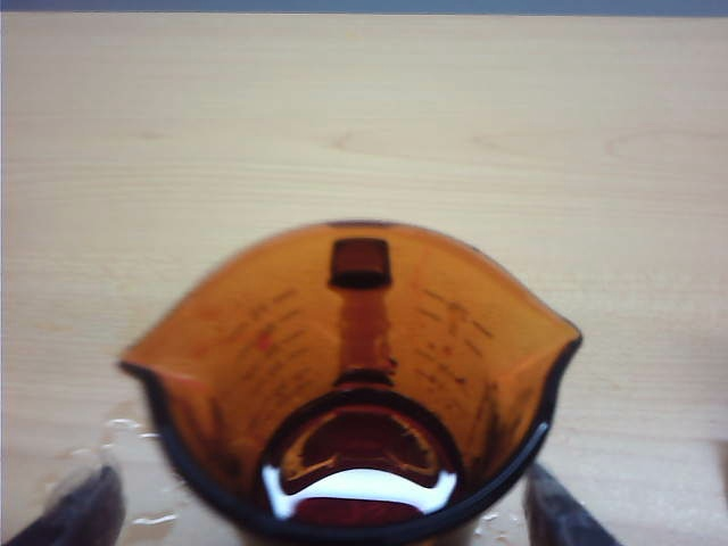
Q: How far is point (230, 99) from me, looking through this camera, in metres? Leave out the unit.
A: 0.285
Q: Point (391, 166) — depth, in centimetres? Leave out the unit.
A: 23.4
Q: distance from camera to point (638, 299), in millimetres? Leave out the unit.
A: 172
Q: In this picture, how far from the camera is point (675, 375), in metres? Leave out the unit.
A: 0.149
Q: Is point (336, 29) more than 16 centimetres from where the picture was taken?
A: Yes
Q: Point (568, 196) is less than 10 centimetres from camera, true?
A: No
